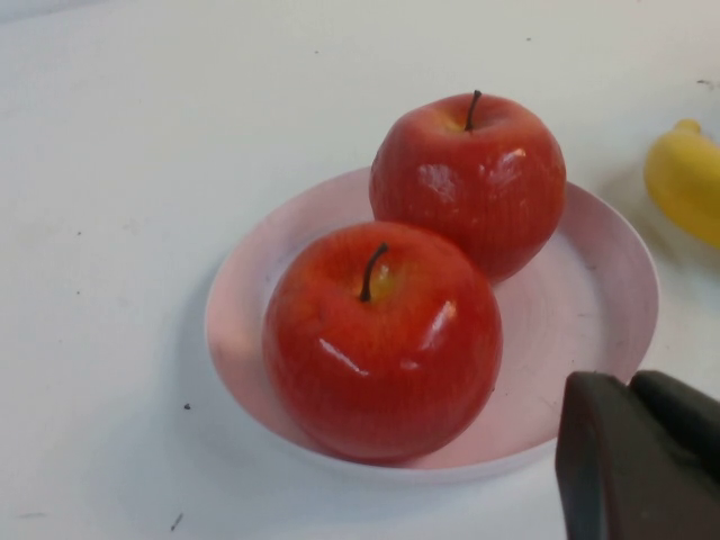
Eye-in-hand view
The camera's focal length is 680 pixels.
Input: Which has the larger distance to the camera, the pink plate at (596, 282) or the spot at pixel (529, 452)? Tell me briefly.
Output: The pink plate at (596, 282) is further away.
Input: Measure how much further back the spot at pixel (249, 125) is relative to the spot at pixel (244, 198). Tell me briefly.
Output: About 60 millimeters.
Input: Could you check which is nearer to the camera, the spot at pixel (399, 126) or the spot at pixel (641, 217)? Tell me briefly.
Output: The nearer one is the spot at pixel (399, 126).
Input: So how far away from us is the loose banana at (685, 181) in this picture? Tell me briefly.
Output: It's roughly 306 millimeters from the lens.
